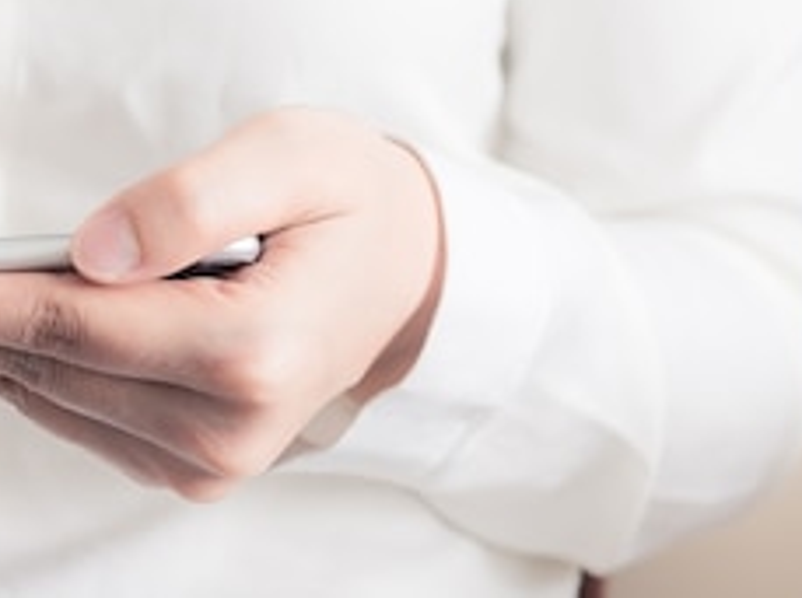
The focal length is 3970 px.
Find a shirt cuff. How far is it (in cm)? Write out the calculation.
Position in the image: (460, 330)
Edges: (393, 480), (527, 183)
Size in the image = sqrt((527 - 393)**2 + (480 - 183)**2) = 326 px
Real size ~ 7.6 cm
Depth = focal length * real size / size in the image = 3970 * 7.6 / 326 = 92.6 cm
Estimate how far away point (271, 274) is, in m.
0.844
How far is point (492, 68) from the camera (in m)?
1.006
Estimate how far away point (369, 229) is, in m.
0.875
